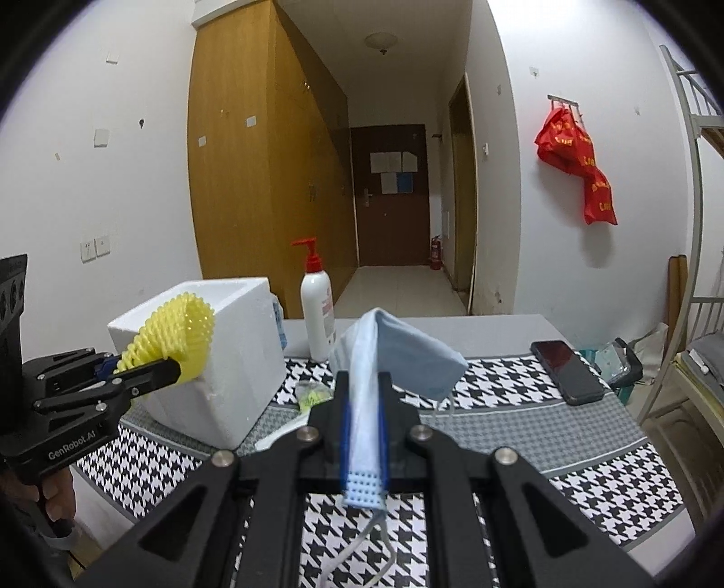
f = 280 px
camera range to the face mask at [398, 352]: 15cm
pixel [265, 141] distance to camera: 123cm
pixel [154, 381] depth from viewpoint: 13cm
